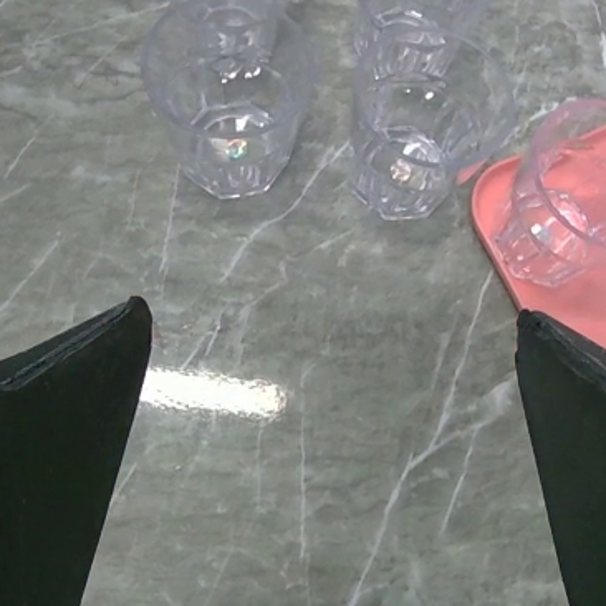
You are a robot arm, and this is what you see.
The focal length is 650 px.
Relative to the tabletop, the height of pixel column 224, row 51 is 18 mm.
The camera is 358 mm above the tabletop.
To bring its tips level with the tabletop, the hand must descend 213 mm.
